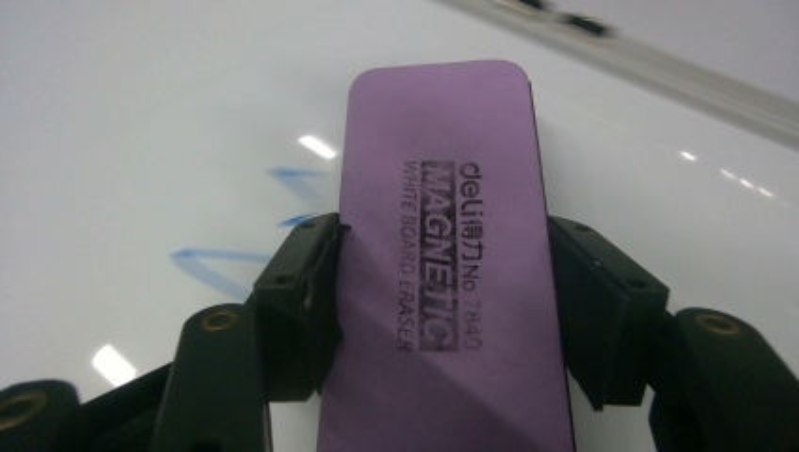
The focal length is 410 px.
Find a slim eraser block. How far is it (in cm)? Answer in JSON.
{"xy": [445, 381], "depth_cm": 7.6}
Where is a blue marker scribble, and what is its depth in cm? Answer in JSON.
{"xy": [187, 258], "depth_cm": 12.9}
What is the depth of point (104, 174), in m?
0.143
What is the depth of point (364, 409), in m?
0.077
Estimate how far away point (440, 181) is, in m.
0.089
